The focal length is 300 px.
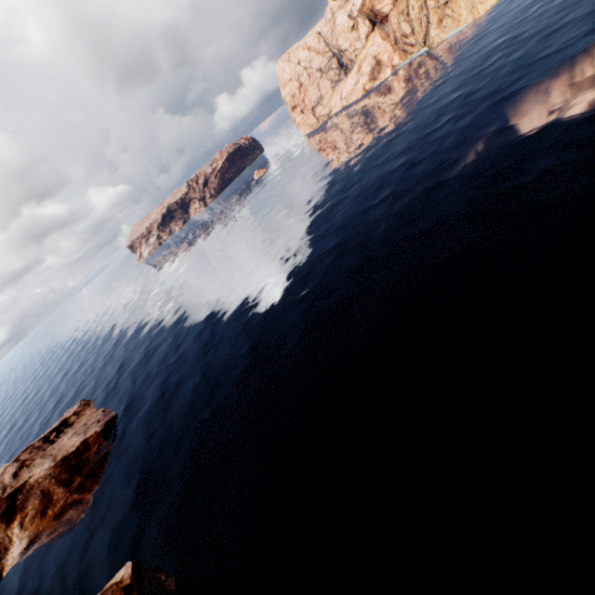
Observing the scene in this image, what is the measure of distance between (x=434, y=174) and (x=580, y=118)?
1499 cm

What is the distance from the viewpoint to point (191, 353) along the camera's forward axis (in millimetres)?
49656

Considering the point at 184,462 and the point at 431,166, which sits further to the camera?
the point at 431,166

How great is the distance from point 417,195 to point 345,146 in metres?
46.3

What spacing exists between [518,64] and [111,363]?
4013 inches

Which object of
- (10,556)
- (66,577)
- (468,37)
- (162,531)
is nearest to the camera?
(162,531)

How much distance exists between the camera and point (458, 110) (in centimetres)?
5156

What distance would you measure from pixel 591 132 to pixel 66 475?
76.7 metres

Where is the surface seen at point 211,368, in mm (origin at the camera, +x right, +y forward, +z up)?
(-12303, 42562, -10175)

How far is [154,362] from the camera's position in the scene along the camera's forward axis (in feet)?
187

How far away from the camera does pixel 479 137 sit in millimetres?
41469

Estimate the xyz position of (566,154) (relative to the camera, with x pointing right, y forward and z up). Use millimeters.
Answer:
(26589, 29391, 14098)

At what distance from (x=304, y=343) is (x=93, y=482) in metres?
35.9

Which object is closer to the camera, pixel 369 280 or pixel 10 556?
pixel 369 280

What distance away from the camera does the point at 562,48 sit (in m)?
44.2

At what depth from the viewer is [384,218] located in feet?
138

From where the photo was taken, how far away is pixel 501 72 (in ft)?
169

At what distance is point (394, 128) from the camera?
64.8 metres

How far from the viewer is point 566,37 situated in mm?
45875

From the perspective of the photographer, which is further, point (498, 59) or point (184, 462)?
point (498, 59)

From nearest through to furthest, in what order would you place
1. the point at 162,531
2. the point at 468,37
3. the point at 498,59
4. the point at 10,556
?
the point at 162,531 → the point at 10,556 → the point at 498,59 → the point at 468,37

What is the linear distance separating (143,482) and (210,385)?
12.6 metres

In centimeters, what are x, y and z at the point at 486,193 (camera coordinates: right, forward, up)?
(2071, 3256, 1135)
